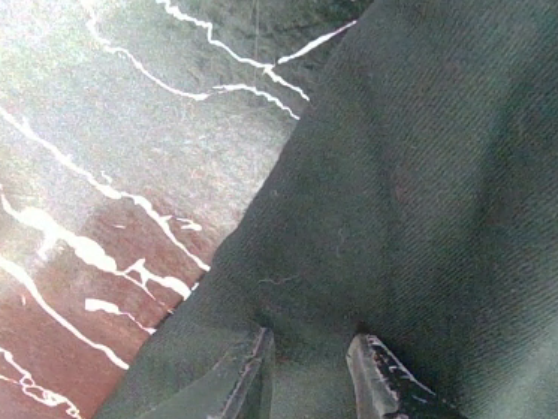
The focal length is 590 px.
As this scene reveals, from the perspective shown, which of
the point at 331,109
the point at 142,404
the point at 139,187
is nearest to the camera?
the point at 331,109

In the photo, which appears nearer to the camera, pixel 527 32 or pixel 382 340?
pixel 527 32

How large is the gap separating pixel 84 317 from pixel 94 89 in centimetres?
7.6

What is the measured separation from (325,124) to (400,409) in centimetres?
5.8

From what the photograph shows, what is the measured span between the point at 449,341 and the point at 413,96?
0.06m

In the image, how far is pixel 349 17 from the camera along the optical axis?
0.11 m

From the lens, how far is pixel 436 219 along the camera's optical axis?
12.0cm

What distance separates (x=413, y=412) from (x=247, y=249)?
65 mm

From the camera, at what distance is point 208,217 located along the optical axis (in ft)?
0.47

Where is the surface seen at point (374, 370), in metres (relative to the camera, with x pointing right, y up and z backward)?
(0.019, -0.032, -0.113)

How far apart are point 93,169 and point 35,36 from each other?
32mm

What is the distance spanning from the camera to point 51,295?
7.02 inches

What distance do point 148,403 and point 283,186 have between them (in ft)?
0.32

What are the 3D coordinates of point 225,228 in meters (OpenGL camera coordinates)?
(-0.013, -0.005, -0.144)

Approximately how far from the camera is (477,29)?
0.10 m

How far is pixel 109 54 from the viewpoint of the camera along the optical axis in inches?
5.10

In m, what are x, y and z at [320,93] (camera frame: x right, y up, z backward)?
(0.008, 0.023, -0.117)

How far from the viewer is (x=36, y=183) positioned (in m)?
0.16

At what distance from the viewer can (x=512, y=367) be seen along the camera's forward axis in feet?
0.41

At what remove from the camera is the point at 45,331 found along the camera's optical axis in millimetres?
189

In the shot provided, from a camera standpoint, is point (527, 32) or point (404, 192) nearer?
point (527, 32)

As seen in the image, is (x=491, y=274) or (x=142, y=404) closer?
(x=491, y=274)

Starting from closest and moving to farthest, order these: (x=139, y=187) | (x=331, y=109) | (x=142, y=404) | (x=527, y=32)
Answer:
(x=527, y=32) → (x=331, y=109) → (x=139, y=187) → (x=142, y=404)
